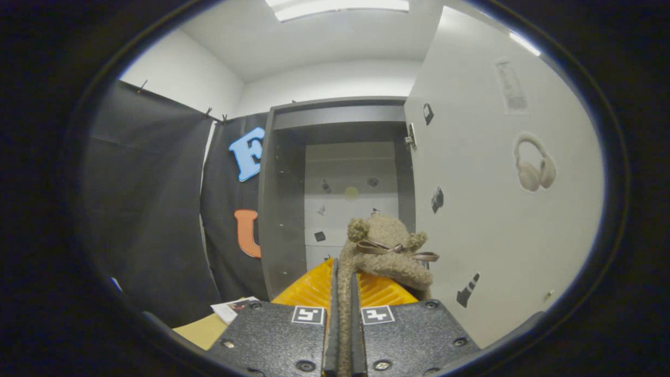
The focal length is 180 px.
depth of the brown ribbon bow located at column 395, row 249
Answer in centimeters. Approx. 12.0 cm
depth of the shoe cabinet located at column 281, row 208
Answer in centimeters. Approx. 49.6 cm
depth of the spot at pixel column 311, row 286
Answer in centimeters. Approx. 9.4 cm
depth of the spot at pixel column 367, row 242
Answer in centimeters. Approx. 12.9 cm
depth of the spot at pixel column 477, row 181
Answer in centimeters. Approx. 14.9 cm
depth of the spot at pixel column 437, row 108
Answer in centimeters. Approx. 22.1 cm
